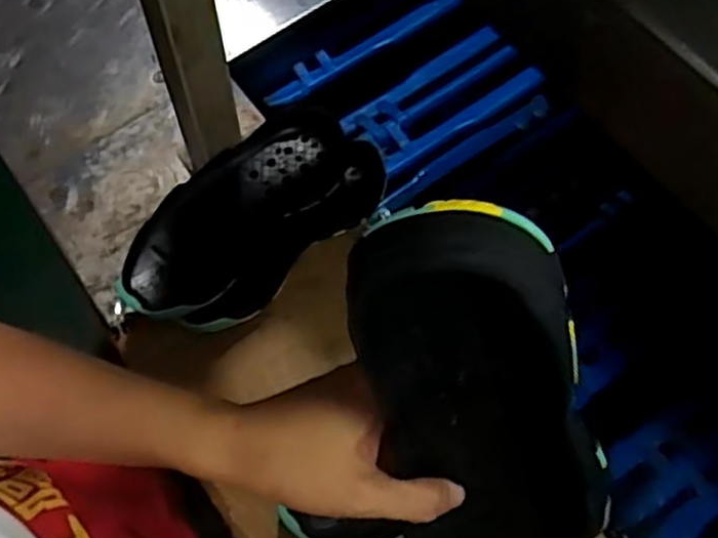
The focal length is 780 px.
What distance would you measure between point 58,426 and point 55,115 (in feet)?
1.688

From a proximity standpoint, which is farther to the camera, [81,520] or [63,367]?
[81,520]

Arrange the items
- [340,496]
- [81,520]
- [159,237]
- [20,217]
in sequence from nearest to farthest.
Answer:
1. [340,496]
2. [81,520]
3. [159,237]
4. [20,217]

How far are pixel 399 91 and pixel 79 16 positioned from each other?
359 millimetres

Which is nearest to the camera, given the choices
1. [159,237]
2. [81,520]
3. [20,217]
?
[81,520]

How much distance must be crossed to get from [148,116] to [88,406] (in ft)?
1.561

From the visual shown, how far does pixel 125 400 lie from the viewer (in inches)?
13.98

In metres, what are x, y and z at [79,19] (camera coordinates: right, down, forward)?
(-0.305, -0.272, 0.826)

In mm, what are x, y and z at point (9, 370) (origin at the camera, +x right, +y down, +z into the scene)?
(-167, 49, 357)

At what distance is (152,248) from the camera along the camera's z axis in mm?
647

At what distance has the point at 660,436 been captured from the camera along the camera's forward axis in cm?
69.8

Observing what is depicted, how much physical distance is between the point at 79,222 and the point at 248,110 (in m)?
0.201

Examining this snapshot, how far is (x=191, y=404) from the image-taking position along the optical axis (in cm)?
35.5

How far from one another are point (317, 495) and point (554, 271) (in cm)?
14.2

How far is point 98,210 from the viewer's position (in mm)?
727

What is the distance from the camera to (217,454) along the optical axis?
1.116ft

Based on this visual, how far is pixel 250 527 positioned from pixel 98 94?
18.34 inches

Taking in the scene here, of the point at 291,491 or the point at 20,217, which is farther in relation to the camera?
the point at 20,217

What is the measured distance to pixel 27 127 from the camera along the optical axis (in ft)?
2.548

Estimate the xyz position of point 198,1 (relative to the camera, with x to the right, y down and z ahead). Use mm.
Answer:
(-108, -180, 516)

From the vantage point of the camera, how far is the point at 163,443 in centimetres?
34.7

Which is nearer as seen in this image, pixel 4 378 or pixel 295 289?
pixel 4 378

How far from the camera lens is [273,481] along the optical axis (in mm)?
336
